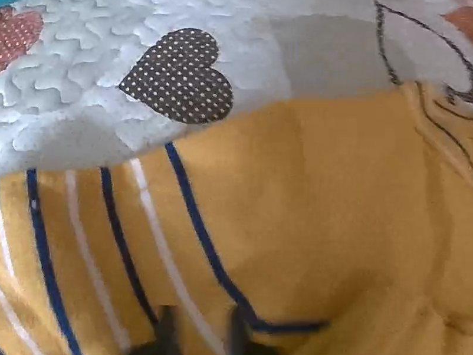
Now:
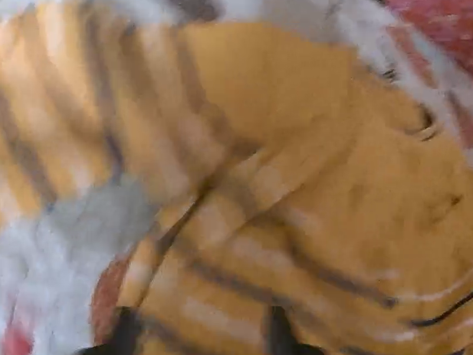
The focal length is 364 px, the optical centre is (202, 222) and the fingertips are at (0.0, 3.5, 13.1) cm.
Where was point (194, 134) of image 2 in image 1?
[218, 339]
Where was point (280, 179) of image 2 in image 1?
out of view
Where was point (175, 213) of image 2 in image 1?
out of view
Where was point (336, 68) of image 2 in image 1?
[408, 134]
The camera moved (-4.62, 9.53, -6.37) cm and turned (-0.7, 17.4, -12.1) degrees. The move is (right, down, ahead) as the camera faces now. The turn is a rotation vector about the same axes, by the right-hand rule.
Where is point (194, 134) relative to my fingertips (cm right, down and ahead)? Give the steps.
Match in image 1: (218, 339)
Lens distortion: small
Corrected for the turn = (218, 339) rotated by (0.7, -17.4, 12.1) degrees = (80, 328)
Disparity in y = 328 - 134 = 194 px
Pixels from centre = 328 - 222 = 106 px
Depth = (focal length * move down - pixels from centre * move ahead) / disparity = (364 * 9.53 - 106 * (-6.37)) / 194 = (3468.92 - (-675.22)) / 194 = 4144.14 / 194 = 21.4 cm
Right of the camera = (x - centre x) * depth / focal length = (194 - 202) * 21.4 / 364 = -0.5 cm
Down from the camera = (y - centre y) * depth / focal length = (134 - 222) * 21.4 / 364 = -5.2 cm
From the fingertips = (right, down, depth) - fingertips = (-0.5, -5.2, 21.4) - (0.0, 3.5, 13.1) = (-0.5, -8.7, 8.3) cm
Between the fingers? no
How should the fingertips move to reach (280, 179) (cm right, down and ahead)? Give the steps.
Match in image 1: out of view, so can't triangulate
Estimated depth ~ 20.9 cm
Right of the camera = (x - centre x) * depth / focal length = (280 - 202) * 20.9 / 364 = 4.5 cm
Down from the camera = (y - centre y) * depth / focal length = (179 - 222) * 20.9 / 364 = -2.5 cm
From the fingertips = (right, down, depth) - fingertips = (4.5, -2.5, 20.9) - (0.0, 3.5, 13.1) = (4.5, -6.0, 7.8) cm
Between the fingers? no
